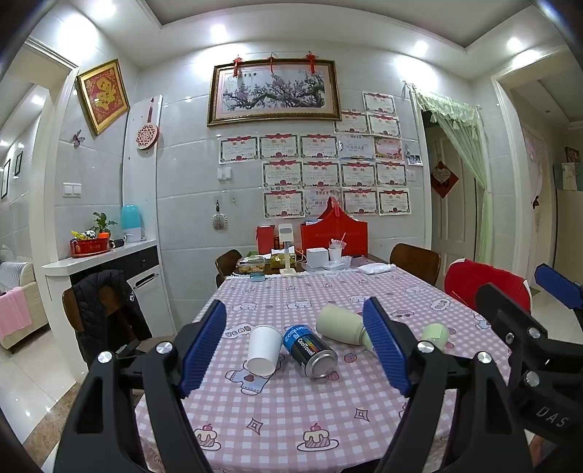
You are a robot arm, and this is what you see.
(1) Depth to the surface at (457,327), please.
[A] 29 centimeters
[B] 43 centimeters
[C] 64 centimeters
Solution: B
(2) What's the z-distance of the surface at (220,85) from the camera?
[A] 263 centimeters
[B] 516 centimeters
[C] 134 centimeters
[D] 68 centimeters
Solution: C
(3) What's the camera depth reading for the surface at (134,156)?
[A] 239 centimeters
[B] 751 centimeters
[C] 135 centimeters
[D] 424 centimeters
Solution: C
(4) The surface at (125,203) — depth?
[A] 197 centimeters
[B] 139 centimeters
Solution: B
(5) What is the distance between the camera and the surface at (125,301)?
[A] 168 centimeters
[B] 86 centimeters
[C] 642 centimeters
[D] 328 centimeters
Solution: B
